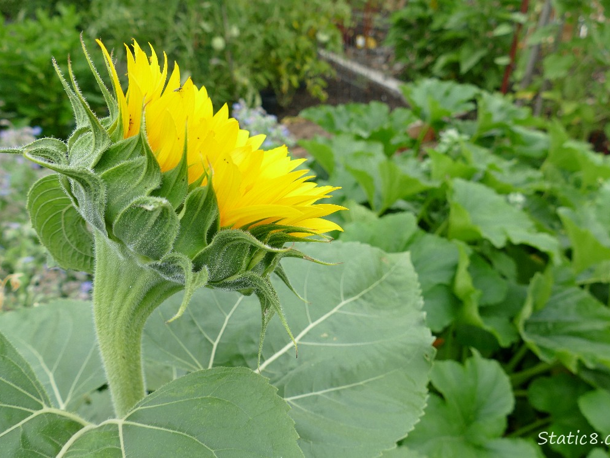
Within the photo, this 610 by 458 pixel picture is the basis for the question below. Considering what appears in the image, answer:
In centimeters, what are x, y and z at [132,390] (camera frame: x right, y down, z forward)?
(-17, 16, 48)

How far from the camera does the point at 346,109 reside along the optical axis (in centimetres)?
222

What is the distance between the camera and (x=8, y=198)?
1.55 m

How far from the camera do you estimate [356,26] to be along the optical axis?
4831 millimetres

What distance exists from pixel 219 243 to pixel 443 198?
1.28 metres

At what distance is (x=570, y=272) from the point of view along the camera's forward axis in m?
1.28

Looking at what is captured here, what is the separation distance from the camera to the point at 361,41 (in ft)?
15.2

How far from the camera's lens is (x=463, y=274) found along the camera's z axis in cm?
110

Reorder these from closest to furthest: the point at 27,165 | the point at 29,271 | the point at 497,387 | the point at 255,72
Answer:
the point at 497,387 < the point at 29,271 < the point at 27,165 < the point at 255,72

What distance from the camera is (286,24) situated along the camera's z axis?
369 centimetres

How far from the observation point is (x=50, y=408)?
0.42 metres

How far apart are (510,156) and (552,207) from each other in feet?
1.40

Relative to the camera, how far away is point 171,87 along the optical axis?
0.39 m

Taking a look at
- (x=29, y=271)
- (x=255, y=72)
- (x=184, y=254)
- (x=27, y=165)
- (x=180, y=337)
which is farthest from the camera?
(x=255, y=72)

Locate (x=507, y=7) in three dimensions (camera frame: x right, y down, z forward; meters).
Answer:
(1.51, -1.65, 3.49)

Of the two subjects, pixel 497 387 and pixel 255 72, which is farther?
pixel 255 72

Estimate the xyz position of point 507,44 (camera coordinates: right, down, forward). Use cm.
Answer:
(145, -131, 334)

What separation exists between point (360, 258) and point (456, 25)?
3298 mm

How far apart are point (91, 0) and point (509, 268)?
14.6 ft

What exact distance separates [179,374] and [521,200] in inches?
48.0

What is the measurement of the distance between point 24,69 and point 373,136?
5.84 feet

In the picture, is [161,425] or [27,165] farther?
[27,165]

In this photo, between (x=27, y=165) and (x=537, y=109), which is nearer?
(x=27, y=165)
